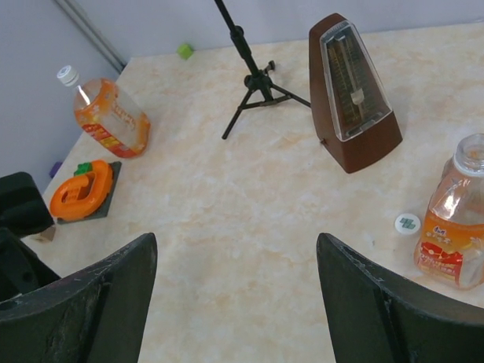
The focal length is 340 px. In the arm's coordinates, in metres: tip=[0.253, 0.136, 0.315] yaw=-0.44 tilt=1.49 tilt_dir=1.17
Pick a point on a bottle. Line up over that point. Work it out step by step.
Bottle: at (478, 198)
Spot straight below the gripper: (345, 352)
Gap right in the image ~ 0.136 m
Gap up in the image ~ 0.072 m
Image right, in the arm's axes = (cos(yaw), sin(yaw)) = (cos(-0.44), sin(-0.44)) = (0.905, -0.426)
Image up, in the arm's axes = (-sin(yaw), cos(yaw)) = (0.426, 0.905)
Move = gap right * image right + gap up * image up = 0.136 * (0.905, -0.426) + 0.072 * (0.426, 0.905) = (0.154, 0.007) m
New position = tip + move = (0.253, 0.136) + (0.154, 0.007) = (0.407, 0.143) m
Length of the move = sqrt(0.154**2 + 0.007**2) = 0.154 m
Lined up before moving (within 0.02 m)? 0.154 >= 0.02, so no
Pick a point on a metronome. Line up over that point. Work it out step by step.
Metronome: at (357, 131)
Spot straight below the gripper: (345, 352)
Gap right in the image ~ 0.069 m
Gap up in the image ~ 0.248 m
Image right, in the arm's axes = (cos(yaw), sin(yaw)) = (cos(-0.44), sin(-0.44)) = (0.905, -0.426)
Image up, in the arm's axes = (-sin(yaw), cos(yaw)) = (0.426, 0.905)
Move = gap right * image right + gap up * image up = 0.069 * (0.905, -0.426) + 0.248 * (0.426, 0.905) = (0.168, 0.195) m
New position = tip + move = (0.253, 0.136) + (0.168, 0.195) = (0.421, 0.331) m
Length of the move = sqrt(0.168**2 + 0.195**2) = 0.257 m
Lined up before moving (within 0.02 m)? 0.257 >= 0.02, so no
